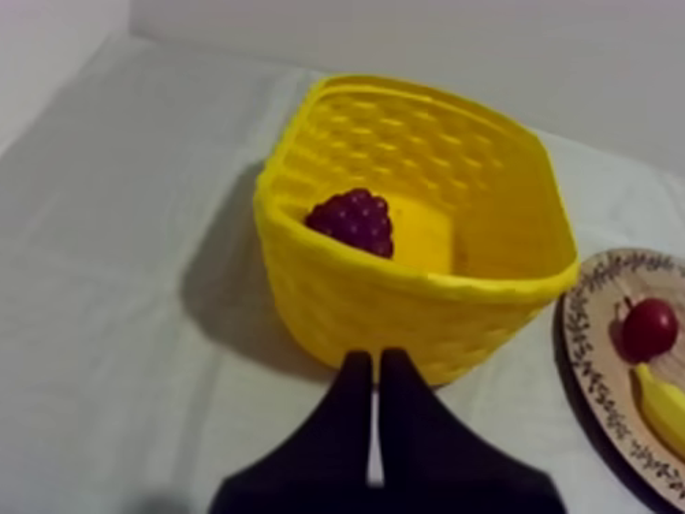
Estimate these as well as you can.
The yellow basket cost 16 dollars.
Camera distance of the spot at x=581, y=200, in centimeters? Answer in a sentence.
The spot at x=581, y=200 sits 56.7 cm from the camera.
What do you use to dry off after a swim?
A towel
The spot at x=323, y=354 — depth, in centimeters? Answer in a sentence.
The photo places the spot at x=323, y=354 at a depth of 32.6 cm.
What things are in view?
A yellow basket, a purple berry, a plate, a red fruit, a banana and a dark gripper.
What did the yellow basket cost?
The yellow basket cost 16 dollars.
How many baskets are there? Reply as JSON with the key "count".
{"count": 1}
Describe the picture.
A gripper points at a yellow basket holding a purple berry, next to a patterned plate with a red fruit and a banana on a pale cloth.
More than 150 cm between the camera and the spot at x=594, y=107? (Y/N)
N
In this photo, does the basket near x=368, y=321 lie less than 54 cm from the point the shot was taken from? (Y/N)
Y
